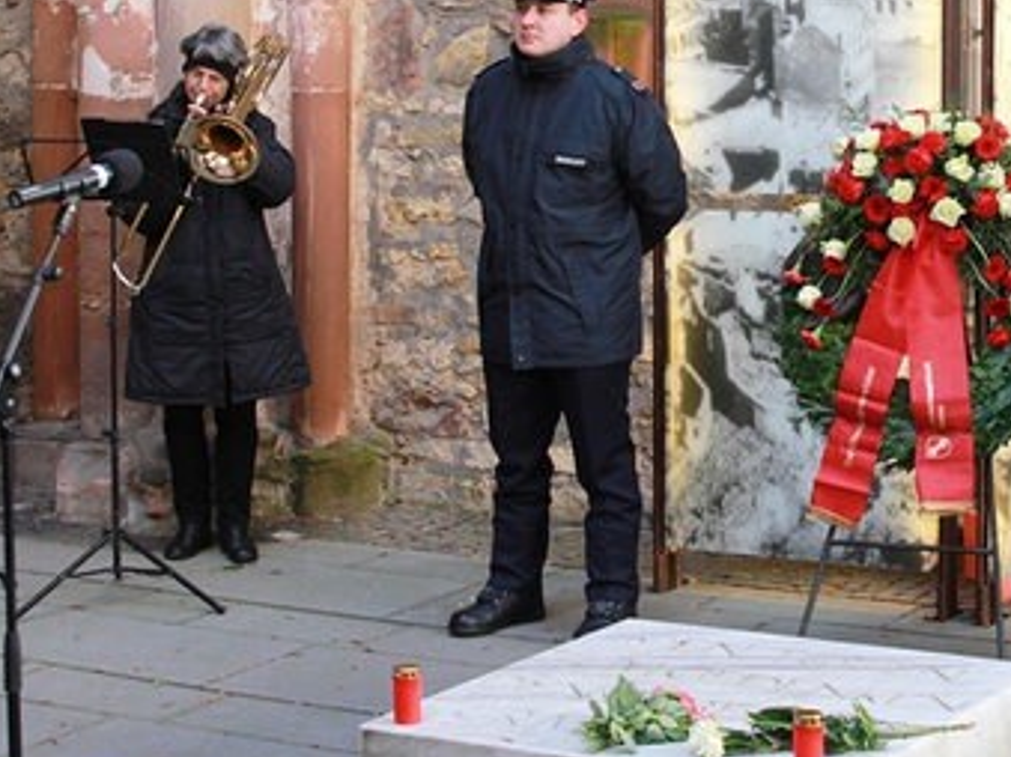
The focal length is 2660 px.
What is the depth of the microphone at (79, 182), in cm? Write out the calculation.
Opposite edges: (7, 200), (143, 166)
Real size across the view ≈ 33.5 cm
Size in pixels = sqrt((143 - 7)^2 + (200 - 166)^2) = 140 px
Distance = focal length * real size / size in pixels = 2660 * 33.5 / 140 = 636.5 cm
